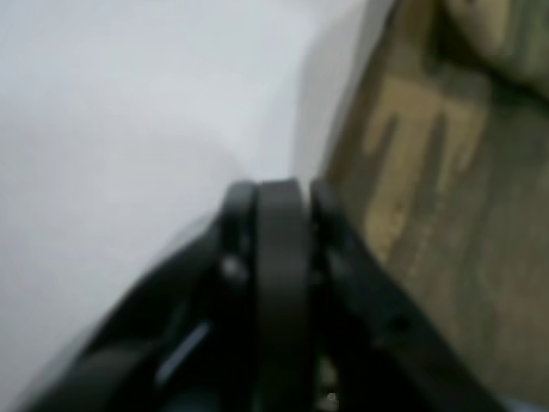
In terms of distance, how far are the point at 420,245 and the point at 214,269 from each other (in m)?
0.056

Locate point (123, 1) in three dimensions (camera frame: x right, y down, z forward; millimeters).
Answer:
(-32, -43, 142)

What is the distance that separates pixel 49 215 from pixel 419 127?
0.260ft

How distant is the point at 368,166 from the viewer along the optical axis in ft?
0.453

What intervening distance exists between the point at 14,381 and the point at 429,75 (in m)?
0.106

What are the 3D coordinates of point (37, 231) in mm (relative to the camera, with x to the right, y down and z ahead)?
(-46, 5, 126)

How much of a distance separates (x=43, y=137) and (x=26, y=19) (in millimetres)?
27

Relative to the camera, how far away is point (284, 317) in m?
0.098

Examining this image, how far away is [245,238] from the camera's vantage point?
0.105 m

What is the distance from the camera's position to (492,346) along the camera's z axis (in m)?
0.131

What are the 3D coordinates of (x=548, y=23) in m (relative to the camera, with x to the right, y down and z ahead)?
(0.062, -0.041, 0.151)

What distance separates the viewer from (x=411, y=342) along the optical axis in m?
0.080

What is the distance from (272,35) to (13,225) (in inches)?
2.62

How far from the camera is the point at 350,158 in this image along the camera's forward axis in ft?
0.452

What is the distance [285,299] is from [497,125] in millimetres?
75

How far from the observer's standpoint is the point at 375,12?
0.481ft

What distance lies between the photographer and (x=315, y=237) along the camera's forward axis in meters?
0.108

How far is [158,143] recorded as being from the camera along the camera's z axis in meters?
0.133
